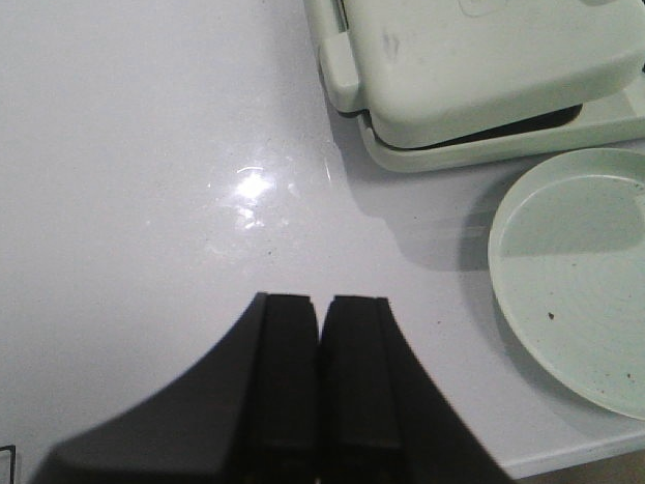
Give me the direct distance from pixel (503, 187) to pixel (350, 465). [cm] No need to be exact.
Roughly 35 centimetres.
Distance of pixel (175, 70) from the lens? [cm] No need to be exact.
Its depth is about 44 centimetres.
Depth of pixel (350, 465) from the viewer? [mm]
Around 71 millimetres.
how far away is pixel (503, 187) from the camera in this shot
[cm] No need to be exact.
39 centimetres from the camera.
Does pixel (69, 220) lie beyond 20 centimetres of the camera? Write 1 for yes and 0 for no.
1
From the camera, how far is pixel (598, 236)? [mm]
Maybe 359 millimetres.
